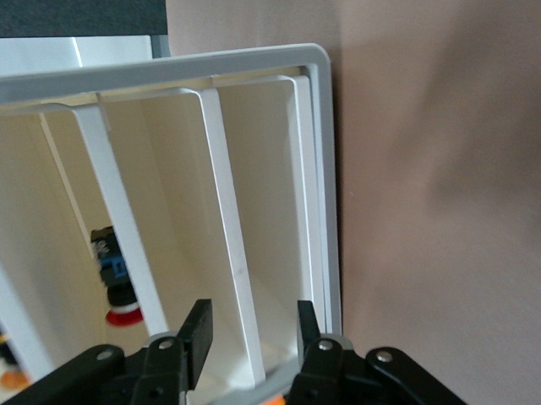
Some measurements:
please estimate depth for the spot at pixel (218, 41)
Around 0.397 metres.
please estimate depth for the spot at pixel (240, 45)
Around 0.349 metres.
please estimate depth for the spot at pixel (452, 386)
Around 0.207 metres.
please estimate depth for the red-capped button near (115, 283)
Around 0.244 metres.
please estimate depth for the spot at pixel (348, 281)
Around 0.282 metres.
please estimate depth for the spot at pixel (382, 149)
Around 0.211 metres.
